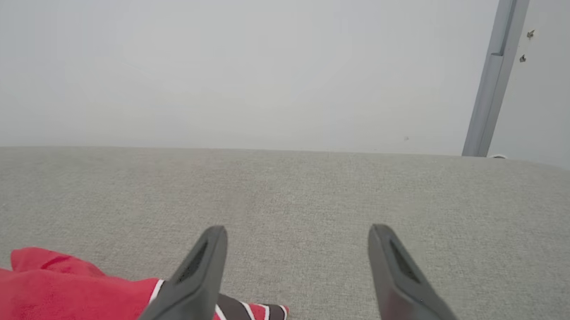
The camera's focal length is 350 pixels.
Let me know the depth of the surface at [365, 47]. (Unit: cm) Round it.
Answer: About 58 centimeters
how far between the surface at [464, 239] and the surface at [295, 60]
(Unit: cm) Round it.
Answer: About 41 centimeters
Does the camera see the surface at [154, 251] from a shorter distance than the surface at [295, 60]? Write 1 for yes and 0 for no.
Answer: 1
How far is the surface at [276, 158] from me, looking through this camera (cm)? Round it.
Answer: About 44 centimeters
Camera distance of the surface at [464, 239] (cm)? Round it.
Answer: About 30 centimeters
